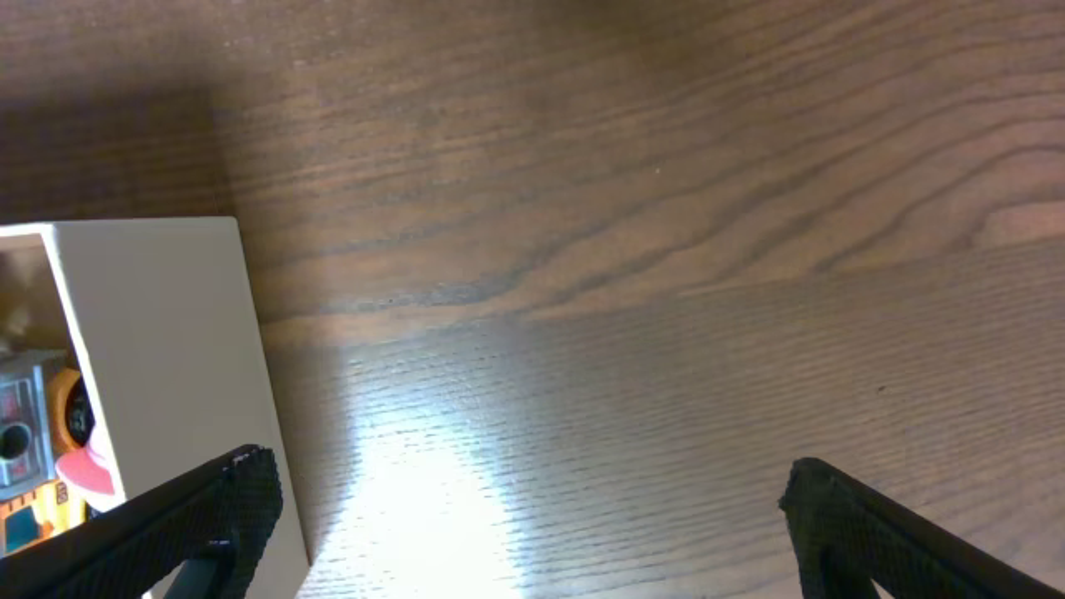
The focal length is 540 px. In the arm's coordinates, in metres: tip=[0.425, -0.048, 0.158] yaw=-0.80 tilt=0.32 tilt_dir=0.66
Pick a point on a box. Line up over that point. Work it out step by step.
Box: pixel (127, 290)
Spot straight below the gripper: (516, 331)
Error right in the image: about -0.129 m
Error up in the image: about 0.028 m
Image right, in the arm's axes = (cos(yaw), sin(yaw)) = (cos(-0.80), sin(-0.80)) = (0.697, -0.717)
Image up, in the arm's axes = (-sin(yaw), cos(yaw)) = (0.717, 0.697)
Move = error right * image right + error up * image up = -0.129 * (0.697, -0.717) + 0.028 * (0.717, 0.697) = (-0.070, 0.112) m
Target = tip + move = (0.425, -0.048) + (-0.070, 0.112) = (0.355, 0.064) m
Length of the move = sqrt((-0.070)^2 + 0.112^2) = 0.132 m
Lined up before moving (within 0.02 m)? 0.132 >= 0.02, so no
